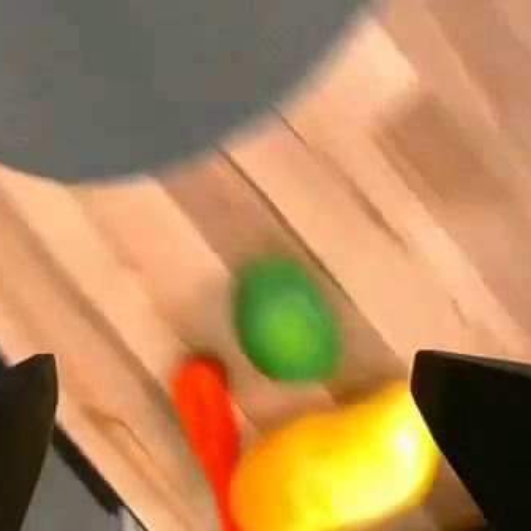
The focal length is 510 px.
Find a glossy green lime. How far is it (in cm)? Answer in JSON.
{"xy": [283, 316], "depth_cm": 25.6}
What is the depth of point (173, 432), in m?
0.342
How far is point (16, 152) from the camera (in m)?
0.320
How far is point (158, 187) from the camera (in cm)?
29.2
